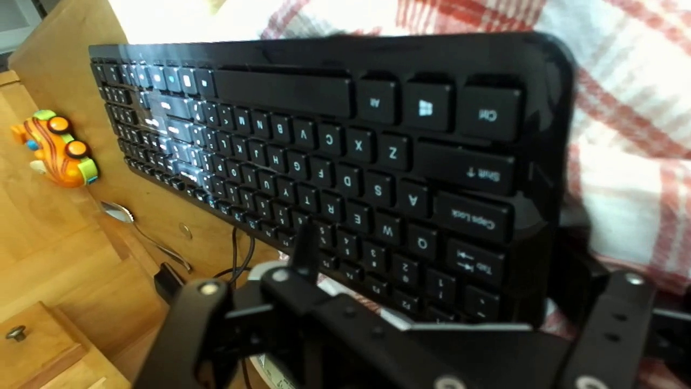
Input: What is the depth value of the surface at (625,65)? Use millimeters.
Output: 113mm
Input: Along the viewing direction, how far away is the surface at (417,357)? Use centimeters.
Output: 7.5cm
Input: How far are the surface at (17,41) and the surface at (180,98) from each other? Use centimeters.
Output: 309.4cm
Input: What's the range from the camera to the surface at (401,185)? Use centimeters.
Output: 16.2cm
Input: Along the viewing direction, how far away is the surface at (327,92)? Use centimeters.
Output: 17.3cm
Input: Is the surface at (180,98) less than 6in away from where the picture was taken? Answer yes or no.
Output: no
